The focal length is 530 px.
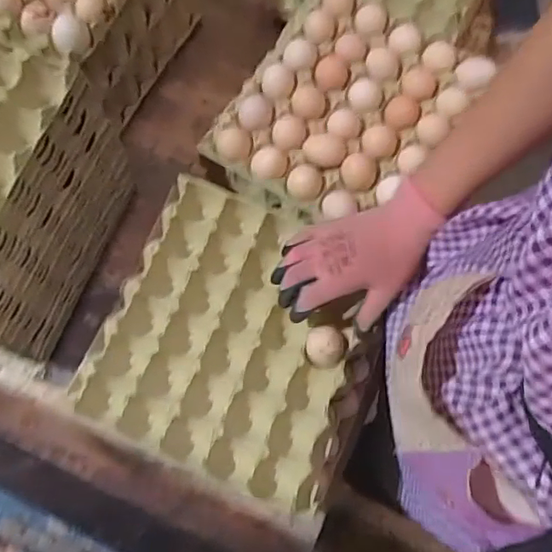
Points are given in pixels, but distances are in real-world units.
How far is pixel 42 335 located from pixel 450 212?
1.654 ft

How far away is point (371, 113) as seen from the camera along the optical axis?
0.67 m

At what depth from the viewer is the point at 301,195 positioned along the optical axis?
63.0cm

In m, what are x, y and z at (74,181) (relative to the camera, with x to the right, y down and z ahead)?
(-0.227, -0.107, 0.594)

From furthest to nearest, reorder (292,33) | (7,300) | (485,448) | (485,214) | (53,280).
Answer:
1. (292,33)
2. (53,280)
3. (7,300)
4. (485,214)
5. (485,448)

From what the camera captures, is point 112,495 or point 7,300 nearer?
point 7,300

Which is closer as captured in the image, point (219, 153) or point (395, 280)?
point (395, 280)

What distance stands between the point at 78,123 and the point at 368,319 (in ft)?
1.20

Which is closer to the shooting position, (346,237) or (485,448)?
(485,448)

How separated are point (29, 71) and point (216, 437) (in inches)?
16.09

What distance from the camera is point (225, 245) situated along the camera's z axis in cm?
62.2

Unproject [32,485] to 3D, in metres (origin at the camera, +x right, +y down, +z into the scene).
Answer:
(-0.291, 0.250, 0.630)

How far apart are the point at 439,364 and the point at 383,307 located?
155mm

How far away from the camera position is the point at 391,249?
476 millimetres

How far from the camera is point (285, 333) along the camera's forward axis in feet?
2.03

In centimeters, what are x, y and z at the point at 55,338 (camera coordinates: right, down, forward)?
(-29.2, 8.3, 69.8)

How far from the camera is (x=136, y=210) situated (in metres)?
0.81

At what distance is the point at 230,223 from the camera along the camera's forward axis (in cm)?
63.2

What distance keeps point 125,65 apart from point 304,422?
1.810 feet

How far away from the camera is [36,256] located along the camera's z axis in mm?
570

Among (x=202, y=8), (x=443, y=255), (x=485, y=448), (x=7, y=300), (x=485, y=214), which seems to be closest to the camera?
(x=485, y=448)

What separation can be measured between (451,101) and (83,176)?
457mm

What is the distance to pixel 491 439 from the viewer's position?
0.33 meters
